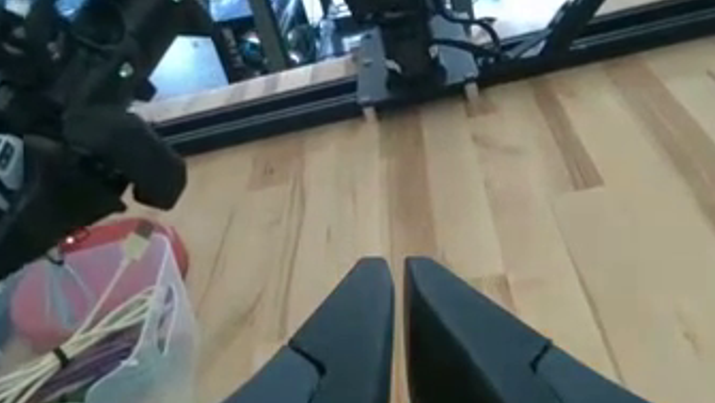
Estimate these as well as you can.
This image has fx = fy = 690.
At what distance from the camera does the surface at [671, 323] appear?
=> 40.5 centimetres
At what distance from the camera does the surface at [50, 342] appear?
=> 51.6 centimetres
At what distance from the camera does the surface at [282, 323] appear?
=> 49.5 centimetres
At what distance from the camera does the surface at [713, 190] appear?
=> 48.9 centimetres
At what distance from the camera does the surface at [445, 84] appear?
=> 70.4 centimetres
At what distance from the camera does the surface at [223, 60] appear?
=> 251.9 centimetres
